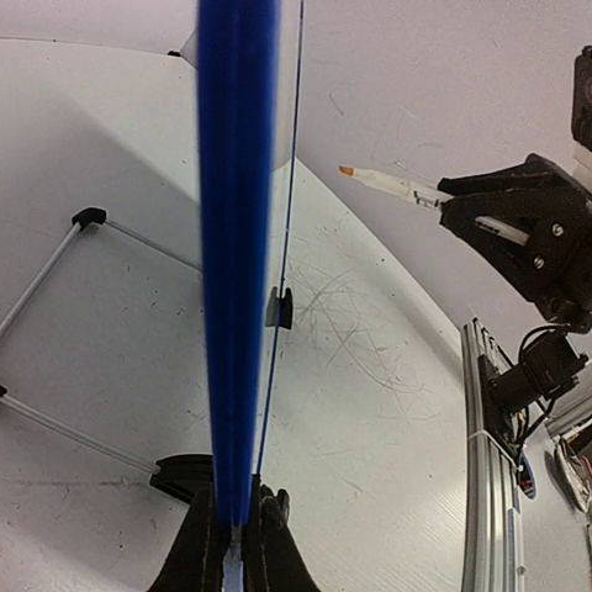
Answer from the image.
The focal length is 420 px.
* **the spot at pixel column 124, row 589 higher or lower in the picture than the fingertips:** Lower.
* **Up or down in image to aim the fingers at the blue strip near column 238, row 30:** Up.
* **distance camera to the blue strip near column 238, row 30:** 3 centimeters.
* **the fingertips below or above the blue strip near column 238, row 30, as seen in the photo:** Below.
